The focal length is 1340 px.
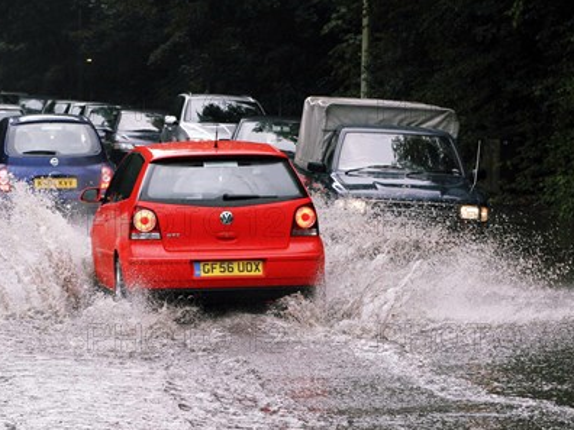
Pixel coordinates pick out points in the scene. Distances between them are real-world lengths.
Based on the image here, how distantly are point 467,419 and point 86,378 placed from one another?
8.15ft

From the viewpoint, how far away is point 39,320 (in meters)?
10.9

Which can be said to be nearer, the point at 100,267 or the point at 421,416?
the point at 421,416

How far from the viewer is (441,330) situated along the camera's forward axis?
416 inches

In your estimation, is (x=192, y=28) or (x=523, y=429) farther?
(x=192, y=28)

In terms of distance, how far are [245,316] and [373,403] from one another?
3325 millimetres

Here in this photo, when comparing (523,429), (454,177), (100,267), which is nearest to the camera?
(523,429)

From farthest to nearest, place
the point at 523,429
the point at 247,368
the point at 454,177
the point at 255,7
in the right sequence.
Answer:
the point at 255,7
the point at 454,177
the point at 247,368
the point at 523,429

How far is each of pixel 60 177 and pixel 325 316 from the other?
8.35m

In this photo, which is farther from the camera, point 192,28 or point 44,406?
point 192,28

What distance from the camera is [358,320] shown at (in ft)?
35.1

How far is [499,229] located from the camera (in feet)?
64.7

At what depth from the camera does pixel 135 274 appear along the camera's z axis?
1066 centimetres

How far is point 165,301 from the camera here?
10736 mm

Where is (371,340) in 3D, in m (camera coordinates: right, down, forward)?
(0.63, 0.94, 10.07)

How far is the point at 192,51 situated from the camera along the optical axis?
45.5 m

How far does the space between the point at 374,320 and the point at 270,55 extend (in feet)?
103

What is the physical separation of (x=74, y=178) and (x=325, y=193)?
4370 mm

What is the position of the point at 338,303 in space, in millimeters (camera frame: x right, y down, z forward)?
(434, 746, 11344)

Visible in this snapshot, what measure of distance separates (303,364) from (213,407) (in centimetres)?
149

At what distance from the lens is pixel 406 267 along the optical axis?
45.5 feet

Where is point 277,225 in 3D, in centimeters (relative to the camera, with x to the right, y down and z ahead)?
(-8, 8, 1096)

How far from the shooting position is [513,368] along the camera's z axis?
907 cm
